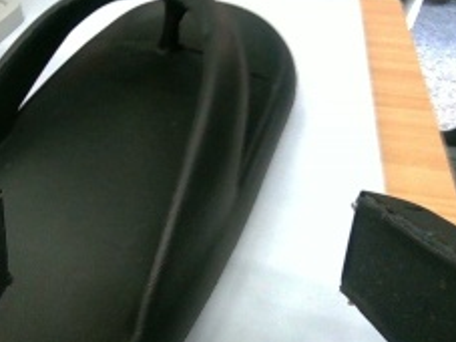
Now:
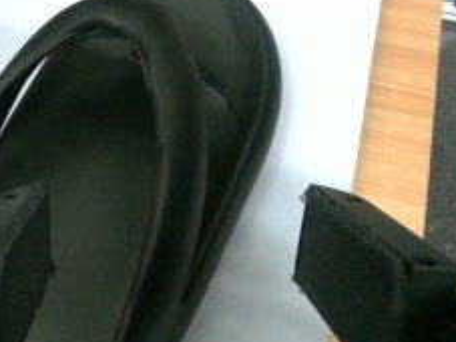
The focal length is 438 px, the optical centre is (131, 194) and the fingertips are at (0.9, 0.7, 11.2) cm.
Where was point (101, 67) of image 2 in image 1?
[131, 55]
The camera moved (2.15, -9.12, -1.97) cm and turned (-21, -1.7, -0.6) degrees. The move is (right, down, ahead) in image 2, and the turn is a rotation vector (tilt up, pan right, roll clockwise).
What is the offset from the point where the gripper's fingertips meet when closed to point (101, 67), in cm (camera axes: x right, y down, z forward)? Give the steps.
Match in image 1: (131, 55)
Lens distortion: small
Without the rotation = (131, 55) rotated by (21, 1.7, 0.6) degrees = (148, -156)
Parallax in y = -156 - 67 = -223 px
Pixels from centre = -156 - 194 = -350 px
Depth = (focal length * move down - pixels from centre * move ahead) / parallax = (438 * (-9.12) - (-350) * (-1.97)) / (-223) = (-3994.56 - 689.5) / (-223) = -4684.06 / (-223) = 21.0 cm
Right of the camera = (x - centre x) * depth / focal length = (101 - 131) * 21.0 / 438 = -1.4 cm
Down from the camera = (y - centre y) * depth / focal length = (67 - 194) * 21.0 / 438 = -6.1 cm
Offset = (right, down, depth) - fingertips = (-1.4, -6.1, 21.0) - (0.9, 0.7, 11.2) = (-2.3, -6.8, 9.8) cm
Would the fingertips close on that exact spot? no
